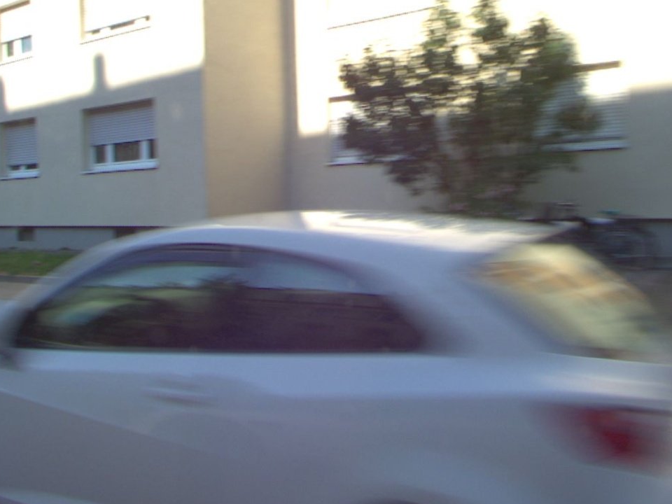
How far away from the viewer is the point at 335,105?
1455 centimetres

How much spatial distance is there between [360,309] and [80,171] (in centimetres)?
1383

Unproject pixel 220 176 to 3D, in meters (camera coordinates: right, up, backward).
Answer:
(-2.27, 1.42, -13.43)

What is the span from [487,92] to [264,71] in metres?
5.97

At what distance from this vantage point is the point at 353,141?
10012 mm

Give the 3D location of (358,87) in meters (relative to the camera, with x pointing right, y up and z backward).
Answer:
(0.34, 2.50, -10.78)

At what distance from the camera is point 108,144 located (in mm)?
15129

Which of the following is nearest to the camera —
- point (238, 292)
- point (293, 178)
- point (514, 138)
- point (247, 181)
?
point (238, 292)

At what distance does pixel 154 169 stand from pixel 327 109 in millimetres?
3807

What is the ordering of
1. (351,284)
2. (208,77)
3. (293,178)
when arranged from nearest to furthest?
(351,284) < (208,77) < (293,178)

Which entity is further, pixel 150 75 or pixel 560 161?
pixel 150 75

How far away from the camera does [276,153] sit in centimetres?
1483

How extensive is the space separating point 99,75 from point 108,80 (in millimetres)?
353

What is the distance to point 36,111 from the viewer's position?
16256 mm

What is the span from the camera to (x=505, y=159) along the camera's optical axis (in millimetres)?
12252

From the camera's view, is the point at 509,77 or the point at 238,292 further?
the point at 509,77

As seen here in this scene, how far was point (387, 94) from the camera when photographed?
1042 cm

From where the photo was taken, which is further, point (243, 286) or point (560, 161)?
point (560, 161)

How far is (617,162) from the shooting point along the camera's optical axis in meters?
11.2

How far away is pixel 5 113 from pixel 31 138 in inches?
39.5

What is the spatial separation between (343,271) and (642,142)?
33.3 feet

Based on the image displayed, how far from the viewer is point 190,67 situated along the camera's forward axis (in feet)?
43.2

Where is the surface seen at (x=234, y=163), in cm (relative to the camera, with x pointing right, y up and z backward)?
(-205, 171, -1375)
